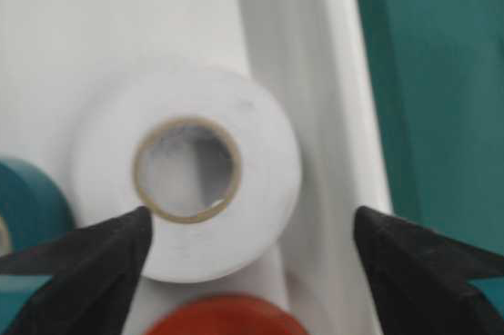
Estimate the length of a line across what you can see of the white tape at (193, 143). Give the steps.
Physical size ≈ 7.7 cm
Opposite edges: (108, 102), (275, 241)
Apparent size = √((275 - 108)² + (241 - 102)²) = 217 px
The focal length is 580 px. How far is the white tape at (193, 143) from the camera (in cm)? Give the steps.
Distance from the camera = focal length × physical size / apparent size = 580 × 7.7 / 217 = 20.6 cm
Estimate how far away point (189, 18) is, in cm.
22.1
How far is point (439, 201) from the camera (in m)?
0.20
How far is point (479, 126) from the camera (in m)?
0.20
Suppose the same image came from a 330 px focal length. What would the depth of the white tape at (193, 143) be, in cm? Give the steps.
Distance from the camera = focal length × physical size / apparent size = 330 × 7.7 / 217 = 11.7 cm
